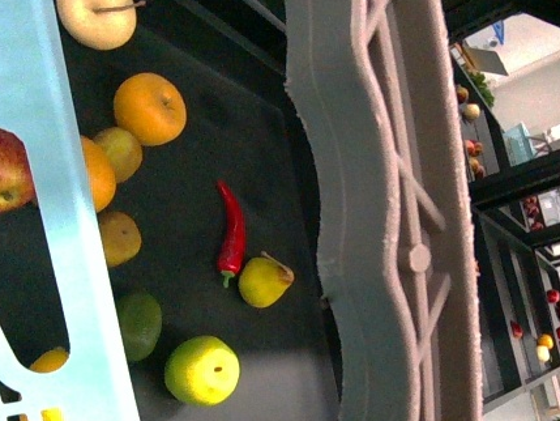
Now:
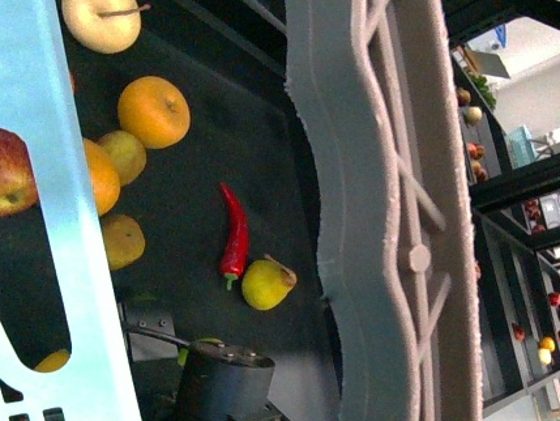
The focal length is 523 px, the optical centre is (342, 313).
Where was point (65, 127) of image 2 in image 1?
[63, 125]
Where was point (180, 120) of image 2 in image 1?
[177, 117]
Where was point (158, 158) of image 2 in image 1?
[155, 155]
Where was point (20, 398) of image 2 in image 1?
[18, 398]
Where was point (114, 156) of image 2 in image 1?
[109, 153]
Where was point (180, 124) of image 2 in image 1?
[177, 121]
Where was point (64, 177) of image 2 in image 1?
[57, 173]
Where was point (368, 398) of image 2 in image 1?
on the gripper
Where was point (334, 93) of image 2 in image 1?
on the gripper
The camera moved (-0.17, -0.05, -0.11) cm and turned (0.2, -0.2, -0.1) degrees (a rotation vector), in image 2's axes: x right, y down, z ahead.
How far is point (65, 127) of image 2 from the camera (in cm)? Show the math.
Match in image 1: (63, 125)
Lens distortion: small
Without the rotation = (63, 125) rotated by (-0.2, 0.2, 0.1) degrees = (66, 127)
Parallax in x = 66 - 65 = 1 px, too small to triangulate
Depth by eye: about 21.8 cm
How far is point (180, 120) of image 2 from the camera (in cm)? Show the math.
Match in image 1: (177, 117)
Lens distortion: small
Without the rotation = (177, 117) rotated by (-0.2, 0.2, 0.1) degrees = (180, 119)
Parallax in y = 119 - 120 = -1 px, too small to triangulate
Depth by eye: about 63.9 cm
